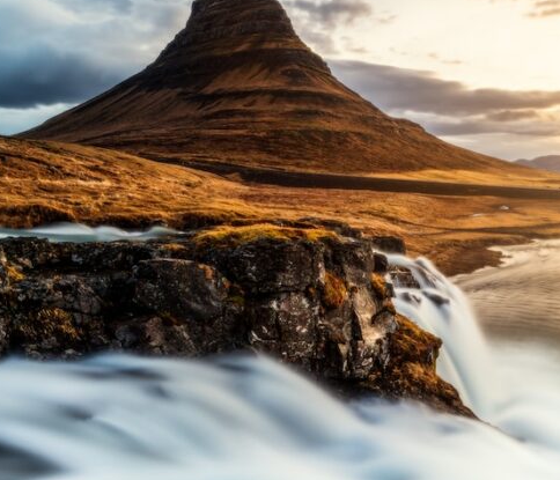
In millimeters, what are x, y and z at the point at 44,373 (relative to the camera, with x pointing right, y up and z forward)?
(-4753, -2697, 10795)

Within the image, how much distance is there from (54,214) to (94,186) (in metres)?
15.5

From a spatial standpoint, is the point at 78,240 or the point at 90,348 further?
the point at 78,240

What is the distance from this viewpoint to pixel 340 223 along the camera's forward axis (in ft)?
65.4

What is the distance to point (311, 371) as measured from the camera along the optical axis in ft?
38.9

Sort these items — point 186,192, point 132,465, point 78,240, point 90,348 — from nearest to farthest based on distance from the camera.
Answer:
point 132,465 → point 90,348 → point 78,240 → point 186,192

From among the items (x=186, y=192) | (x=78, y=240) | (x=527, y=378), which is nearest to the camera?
(x=527, y=378)

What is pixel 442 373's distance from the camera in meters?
15.9

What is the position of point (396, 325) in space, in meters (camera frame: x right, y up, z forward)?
(3.19, -2.34, 13.67)

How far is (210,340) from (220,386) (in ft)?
3.43

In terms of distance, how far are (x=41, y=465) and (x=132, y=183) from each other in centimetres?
4278

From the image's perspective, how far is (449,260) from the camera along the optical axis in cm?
3600

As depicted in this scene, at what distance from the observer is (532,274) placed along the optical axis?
1297 inches

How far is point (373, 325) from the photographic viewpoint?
12.9 m

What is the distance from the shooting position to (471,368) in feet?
57.3

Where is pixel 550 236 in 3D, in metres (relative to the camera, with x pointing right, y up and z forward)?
(27.17, 0.33, 48.80)

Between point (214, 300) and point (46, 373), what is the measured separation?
11.8 feet

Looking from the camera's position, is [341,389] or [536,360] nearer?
[341,389]

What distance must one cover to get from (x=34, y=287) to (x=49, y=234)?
13655 millimetres

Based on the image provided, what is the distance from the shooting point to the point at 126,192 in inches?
1603

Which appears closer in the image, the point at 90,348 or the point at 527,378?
the point at 90,348

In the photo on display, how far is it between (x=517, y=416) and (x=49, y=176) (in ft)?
134

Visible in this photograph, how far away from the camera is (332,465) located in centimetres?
1024
